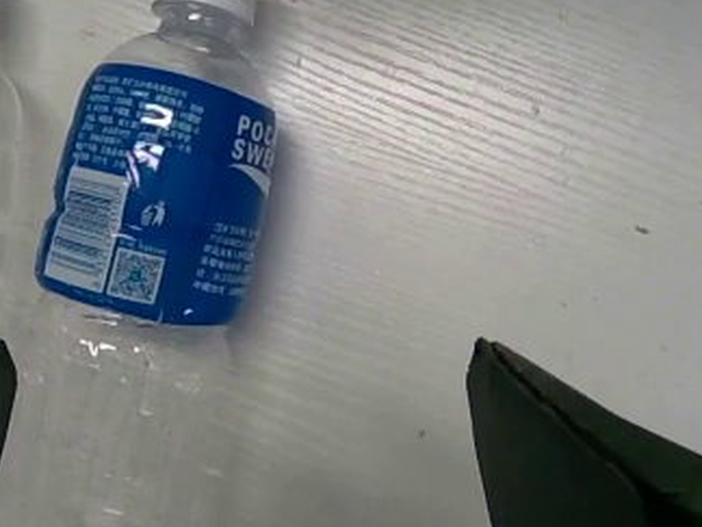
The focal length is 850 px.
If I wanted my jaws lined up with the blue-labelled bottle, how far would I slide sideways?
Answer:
The off-center distance of the blue-labelled bottle from the gripper centerline is 0.028 metres to the left.
